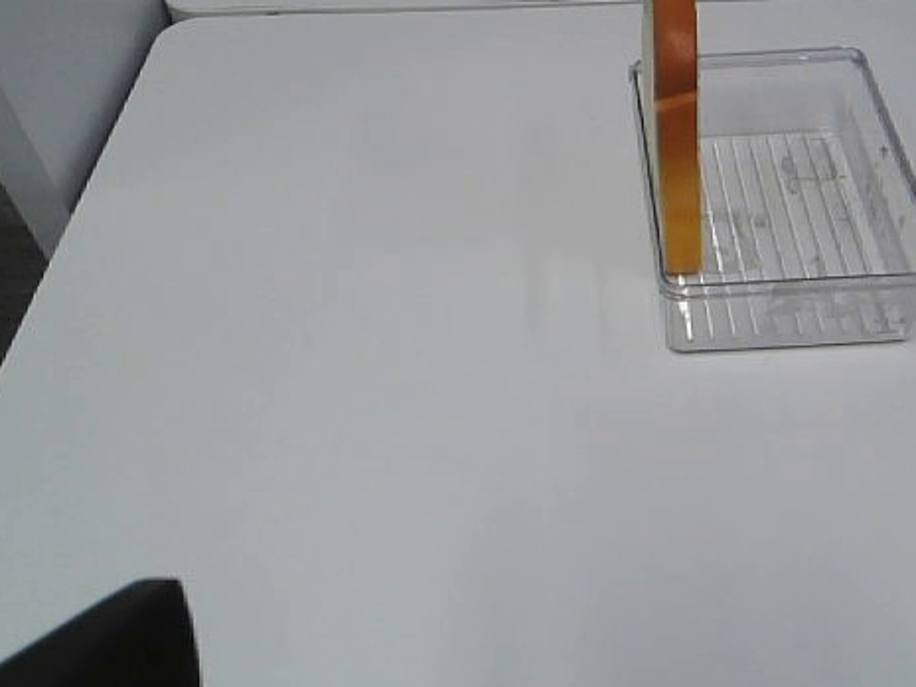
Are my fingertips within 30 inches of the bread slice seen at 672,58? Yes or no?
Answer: yes
